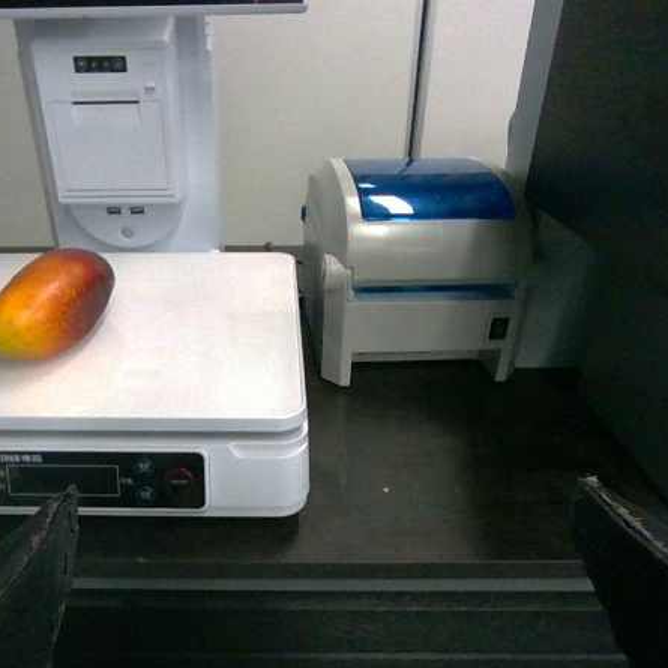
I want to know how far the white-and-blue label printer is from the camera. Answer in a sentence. From where the picture was taken, the white-and-blue label printer is about 18.9 inches away.
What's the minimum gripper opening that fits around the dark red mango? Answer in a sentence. Edge to edge, the dark red mango spans 2.3 inches.
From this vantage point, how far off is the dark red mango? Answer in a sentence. The distance between the camera and the dark red mango comes out to 15.0 inches.
